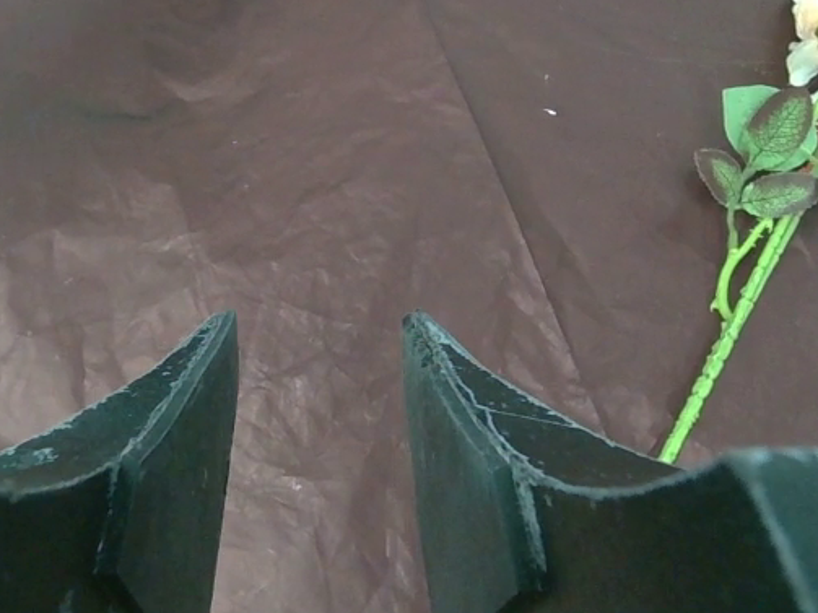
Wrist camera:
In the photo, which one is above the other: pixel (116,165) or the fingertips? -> pixel (116,165)
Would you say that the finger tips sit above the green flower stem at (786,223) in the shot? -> no
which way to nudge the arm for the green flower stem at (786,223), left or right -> right
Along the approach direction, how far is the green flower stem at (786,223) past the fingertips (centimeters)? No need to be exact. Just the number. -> 11
